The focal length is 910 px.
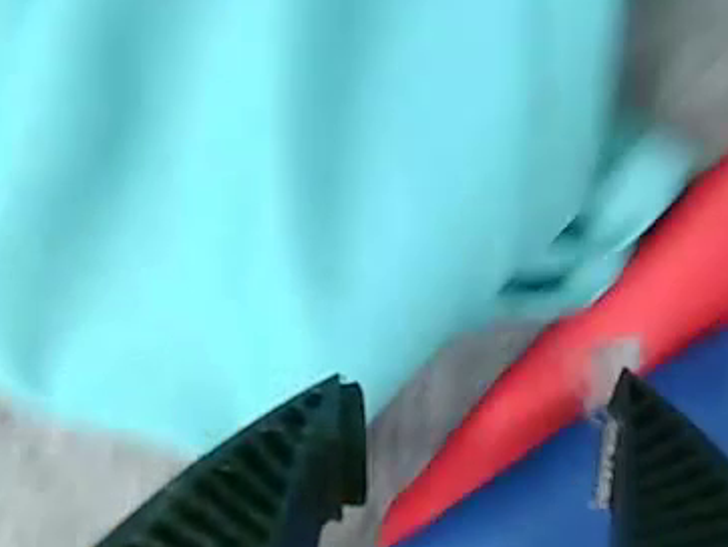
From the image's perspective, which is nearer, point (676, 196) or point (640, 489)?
point (640, 489)

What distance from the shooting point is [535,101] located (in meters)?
0.164

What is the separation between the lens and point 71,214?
0.189 metres

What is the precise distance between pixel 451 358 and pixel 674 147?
0.064 m

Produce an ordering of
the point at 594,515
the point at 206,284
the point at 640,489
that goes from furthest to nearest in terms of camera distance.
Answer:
the point at 206,284 → the point at 594,515 → the point at 640,489

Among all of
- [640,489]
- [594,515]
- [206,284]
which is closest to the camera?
[640,489]

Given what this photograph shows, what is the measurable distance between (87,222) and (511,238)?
0.281 feet

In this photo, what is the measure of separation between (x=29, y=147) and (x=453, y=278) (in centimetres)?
8.7

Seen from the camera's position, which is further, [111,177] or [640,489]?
[111,177]

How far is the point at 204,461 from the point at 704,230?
103 millimetres

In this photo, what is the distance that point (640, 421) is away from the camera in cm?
11.5

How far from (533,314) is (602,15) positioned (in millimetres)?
59

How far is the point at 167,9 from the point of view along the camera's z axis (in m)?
0.167

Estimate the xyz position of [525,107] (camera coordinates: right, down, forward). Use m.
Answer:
(0.029, -0.030, 0.165)

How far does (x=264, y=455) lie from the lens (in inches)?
4.44

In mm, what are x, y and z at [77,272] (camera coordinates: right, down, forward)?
(-59, 0, 194)

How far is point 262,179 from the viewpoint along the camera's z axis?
176mm

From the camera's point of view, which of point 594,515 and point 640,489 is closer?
point 640,489

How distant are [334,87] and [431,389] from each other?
0.070m

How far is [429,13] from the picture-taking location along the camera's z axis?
0.161 m

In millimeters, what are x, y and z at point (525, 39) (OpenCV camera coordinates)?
(29, -41, 161)

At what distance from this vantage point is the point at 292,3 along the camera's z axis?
0.163m

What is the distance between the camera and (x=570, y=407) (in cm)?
17.9
